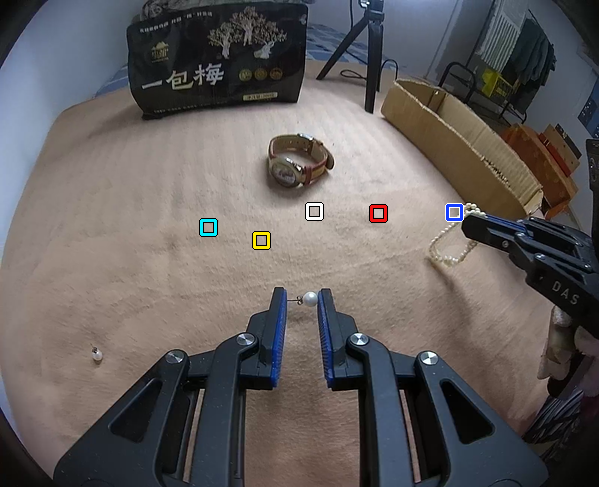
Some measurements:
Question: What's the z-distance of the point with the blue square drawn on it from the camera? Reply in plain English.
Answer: It's roughly 22.2 cm from the lens.

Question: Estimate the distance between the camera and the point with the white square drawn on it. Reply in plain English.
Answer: Roughly 19.4 cm from the viewpoint.

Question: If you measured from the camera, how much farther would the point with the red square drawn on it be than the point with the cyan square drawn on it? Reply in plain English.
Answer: Close to 3.0 cm.

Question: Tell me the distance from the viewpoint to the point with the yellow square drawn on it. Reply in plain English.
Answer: The camera is 17.4 cm from the point with the yellow square drawn on it.

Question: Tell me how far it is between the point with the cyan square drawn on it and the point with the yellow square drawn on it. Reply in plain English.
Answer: roughly 4.4 cm

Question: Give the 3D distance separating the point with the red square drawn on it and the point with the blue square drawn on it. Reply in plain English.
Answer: Looks like 10.9 cm.

